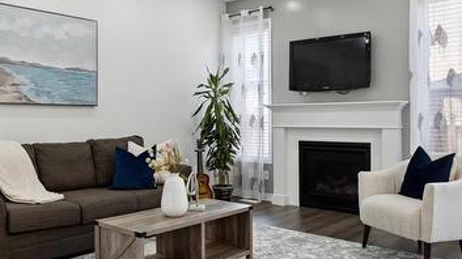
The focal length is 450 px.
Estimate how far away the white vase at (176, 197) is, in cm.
306.1
